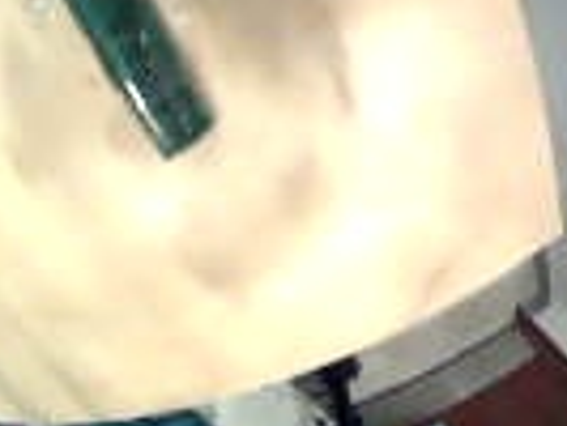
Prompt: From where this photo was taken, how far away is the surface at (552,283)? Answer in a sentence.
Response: In camera coordinates, the surface at (552,283) has a depth of 1081 mm.

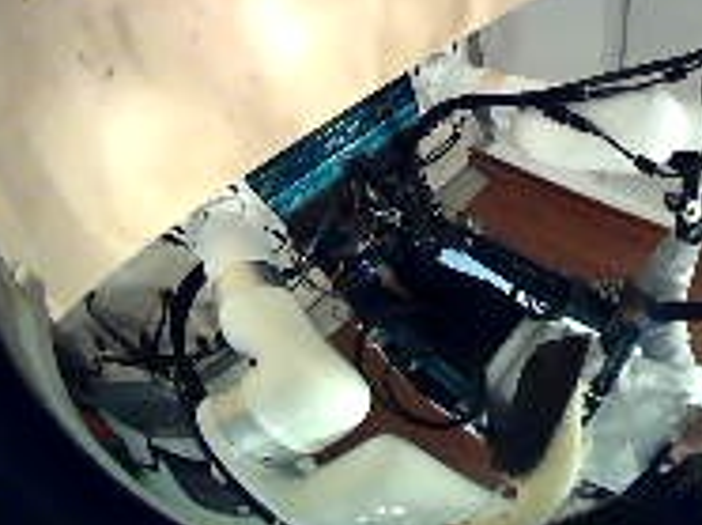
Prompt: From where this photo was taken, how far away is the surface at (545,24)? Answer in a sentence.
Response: In camera coordinates, the surface at (545,24) has a depth of 700 mm.

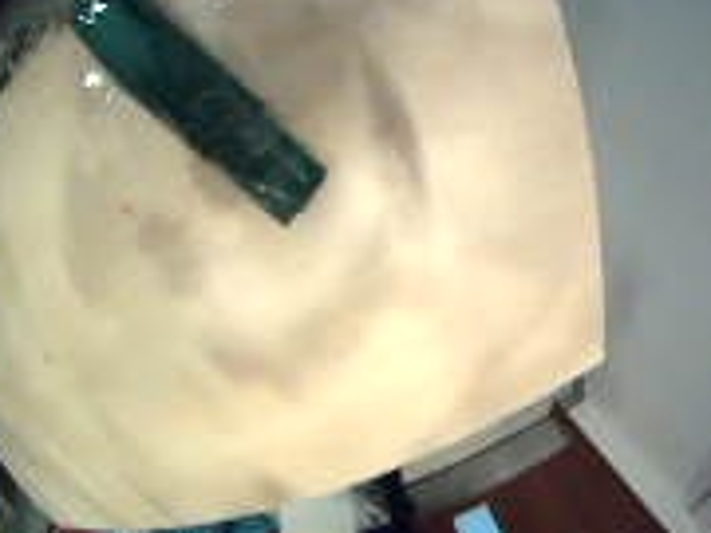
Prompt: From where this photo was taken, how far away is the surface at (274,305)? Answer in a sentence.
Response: In camera coordinates, the surface at (274,305) has a depth of 183 mm.

